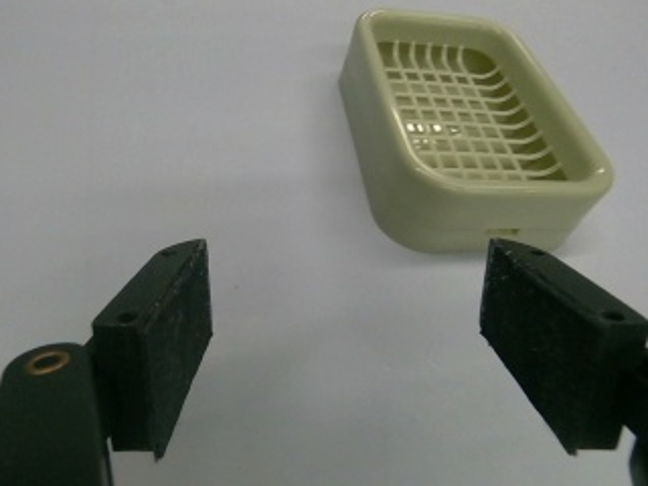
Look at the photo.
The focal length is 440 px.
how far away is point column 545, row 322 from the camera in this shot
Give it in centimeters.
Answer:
About 8.0 centimeters
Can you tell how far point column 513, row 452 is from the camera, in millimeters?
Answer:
About 131 millimeters
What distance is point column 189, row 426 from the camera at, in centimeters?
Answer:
About 12.0 centimeters
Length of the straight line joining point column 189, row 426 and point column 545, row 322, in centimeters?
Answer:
About 9.4 centimeters
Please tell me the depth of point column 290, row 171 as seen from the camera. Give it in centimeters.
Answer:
About 18.4 centimeters
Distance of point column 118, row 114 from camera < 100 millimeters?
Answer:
No
